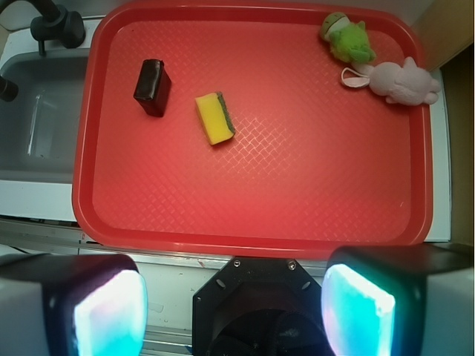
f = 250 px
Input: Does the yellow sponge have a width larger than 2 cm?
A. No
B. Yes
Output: B
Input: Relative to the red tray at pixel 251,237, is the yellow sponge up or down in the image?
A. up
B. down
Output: A
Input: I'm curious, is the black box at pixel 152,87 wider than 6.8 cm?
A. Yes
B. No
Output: B
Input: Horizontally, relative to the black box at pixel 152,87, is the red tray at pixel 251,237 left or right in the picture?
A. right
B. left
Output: A
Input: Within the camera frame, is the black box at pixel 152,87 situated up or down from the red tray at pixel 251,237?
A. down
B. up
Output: B
